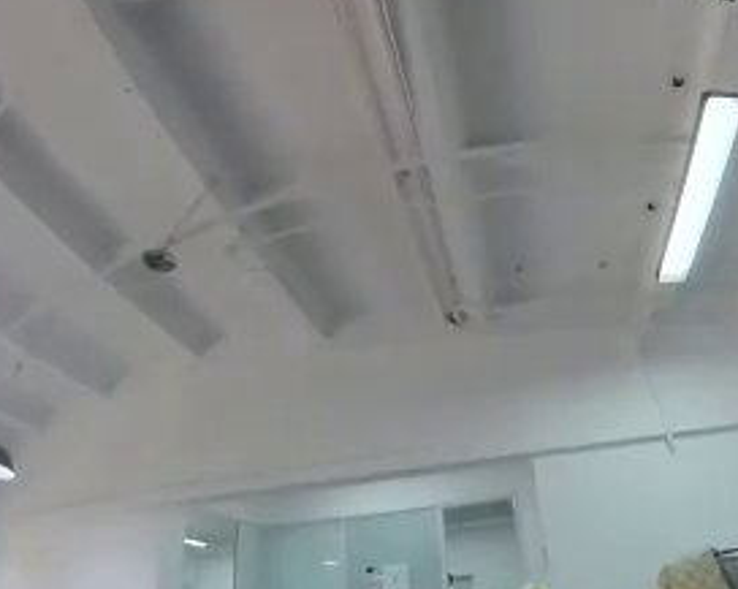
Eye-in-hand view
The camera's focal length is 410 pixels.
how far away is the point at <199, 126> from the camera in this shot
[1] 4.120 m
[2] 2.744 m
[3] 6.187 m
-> 2
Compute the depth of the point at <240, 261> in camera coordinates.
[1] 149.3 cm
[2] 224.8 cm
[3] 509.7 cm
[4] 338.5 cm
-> 4
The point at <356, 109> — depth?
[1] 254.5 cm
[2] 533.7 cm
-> 1
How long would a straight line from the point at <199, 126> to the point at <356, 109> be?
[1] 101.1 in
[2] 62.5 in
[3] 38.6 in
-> 3
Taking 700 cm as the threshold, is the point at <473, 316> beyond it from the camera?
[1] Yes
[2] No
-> 2
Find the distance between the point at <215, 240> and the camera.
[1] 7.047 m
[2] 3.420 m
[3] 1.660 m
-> 2
